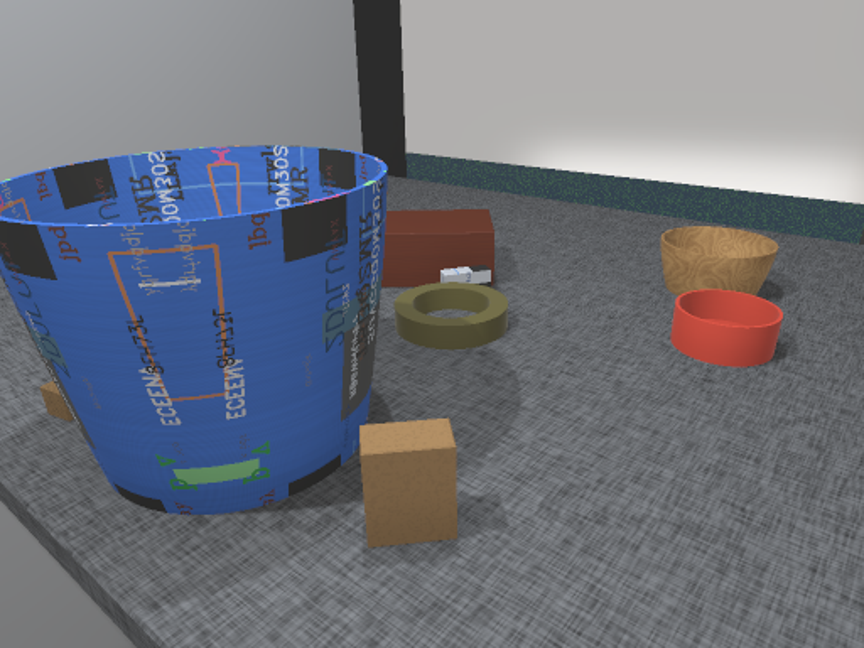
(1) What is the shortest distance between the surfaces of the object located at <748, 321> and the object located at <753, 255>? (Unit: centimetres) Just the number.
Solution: 4
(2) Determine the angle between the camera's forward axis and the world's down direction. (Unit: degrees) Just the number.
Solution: 66
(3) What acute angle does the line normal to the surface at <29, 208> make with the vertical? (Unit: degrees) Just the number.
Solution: 86
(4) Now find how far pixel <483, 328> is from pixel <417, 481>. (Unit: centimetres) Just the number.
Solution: 26
